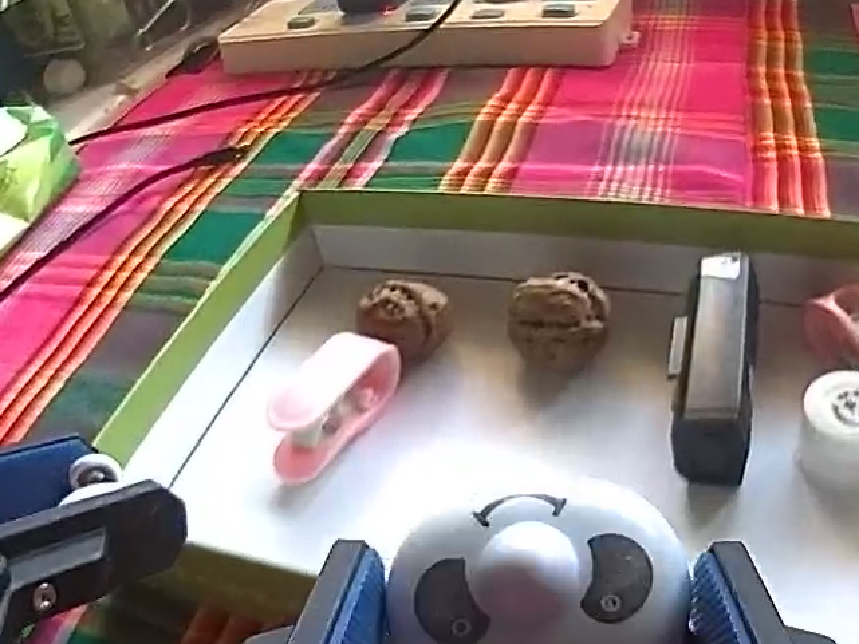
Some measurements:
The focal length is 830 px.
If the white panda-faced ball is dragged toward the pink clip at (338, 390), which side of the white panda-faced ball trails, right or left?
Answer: right
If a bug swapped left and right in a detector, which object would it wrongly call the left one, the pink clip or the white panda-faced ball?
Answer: the white panda-faced ball
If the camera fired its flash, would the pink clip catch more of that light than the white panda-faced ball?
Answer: no
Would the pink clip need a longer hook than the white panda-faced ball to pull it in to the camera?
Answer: yes
